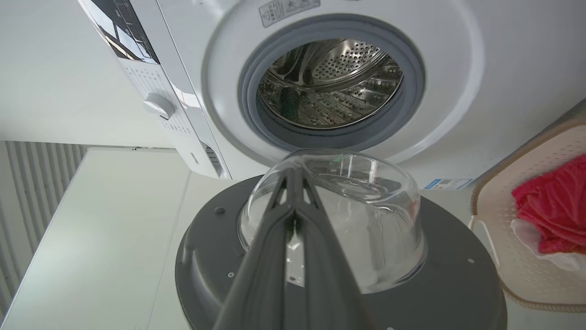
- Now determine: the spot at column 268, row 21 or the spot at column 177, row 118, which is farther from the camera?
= spot at column 177, row 118
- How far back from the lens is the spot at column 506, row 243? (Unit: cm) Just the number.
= 45.2
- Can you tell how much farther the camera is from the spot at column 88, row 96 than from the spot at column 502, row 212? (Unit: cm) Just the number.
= 72.8
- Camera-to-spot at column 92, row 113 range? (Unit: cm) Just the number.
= 131.8
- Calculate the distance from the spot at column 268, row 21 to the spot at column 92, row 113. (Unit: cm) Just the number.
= 153.0
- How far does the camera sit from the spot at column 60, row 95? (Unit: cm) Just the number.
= 120.0
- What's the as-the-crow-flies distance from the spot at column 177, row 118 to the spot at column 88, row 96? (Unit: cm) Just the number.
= 115.8
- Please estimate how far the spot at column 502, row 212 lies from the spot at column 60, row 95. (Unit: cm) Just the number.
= 193.1
